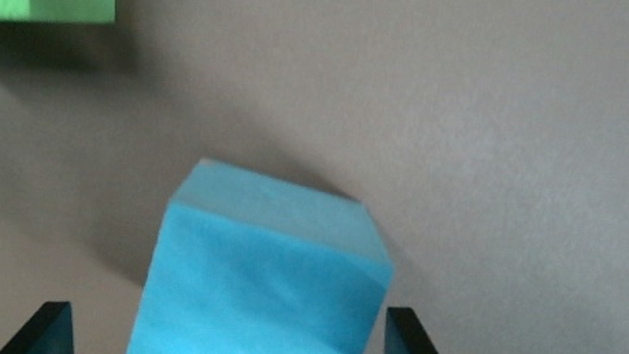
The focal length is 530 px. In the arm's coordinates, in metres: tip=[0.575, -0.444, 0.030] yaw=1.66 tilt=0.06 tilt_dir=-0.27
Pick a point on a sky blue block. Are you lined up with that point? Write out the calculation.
Sky blue block: pixel (259, 327)
Where the gripper would land: (229, 333)
Gap right in the image: about 0.010 m
Gap up in the image: about 0.014 m
Image right, in the arm's axes = (cos(yaw), sin(yaw)) = (cos(1.66), sin(1.66)) = (-0.089, 0.996)
Image up, in the arm's axes = (-sin(yaw), cos(yaw)) = (-0.996, -0.089)
Move = gap right * image right + gap up * image up = 0.010 * (-0.089, 0.996) + 0.014 * (-0.996, -0.089) = (-0.015, 0.009) m
Goal = tip + move = (0.575, -0.444) + (-0.015, 0.009) = (0.560, -0.435) m
Distance to move = sqrt((-0.015)^2 + 0.009^2) = 0.017 m
Lined up (within 0.02 m)? 0.017 < 0.02, so yes
